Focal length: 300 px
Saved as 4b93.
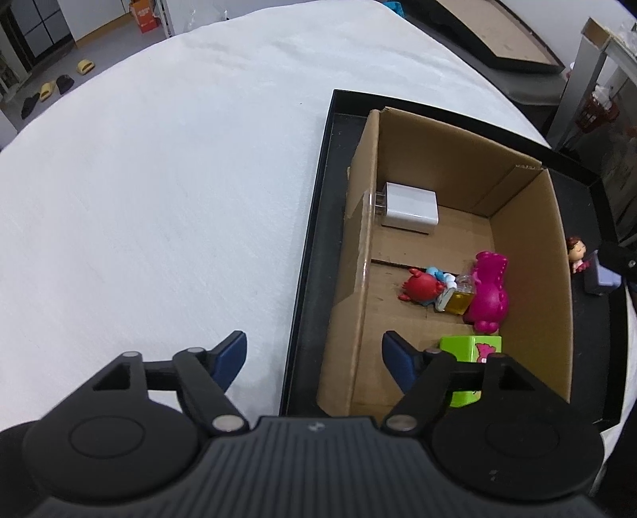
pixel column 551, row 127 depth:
0.459 m
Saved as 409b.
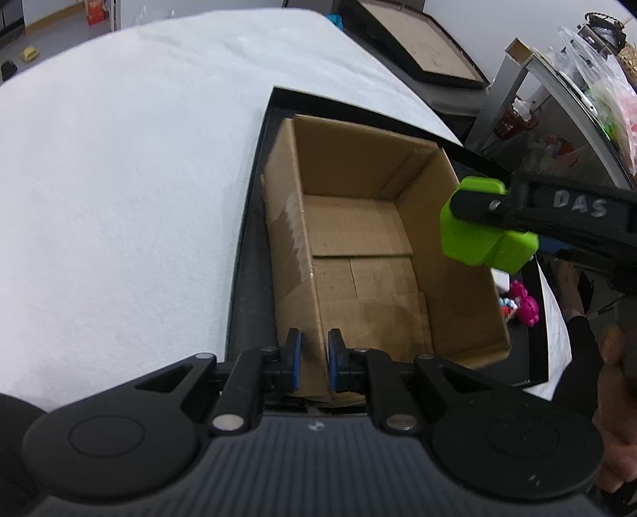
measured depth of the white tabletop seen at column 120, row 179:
0.244 m
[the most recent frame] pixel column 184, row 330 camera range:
0.214 m
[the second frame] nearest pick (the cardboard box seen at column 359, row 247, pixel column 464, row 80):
the cardboard box seen at column 359, row 247
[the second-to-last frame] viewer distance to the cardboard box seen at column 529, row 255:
0.189 m
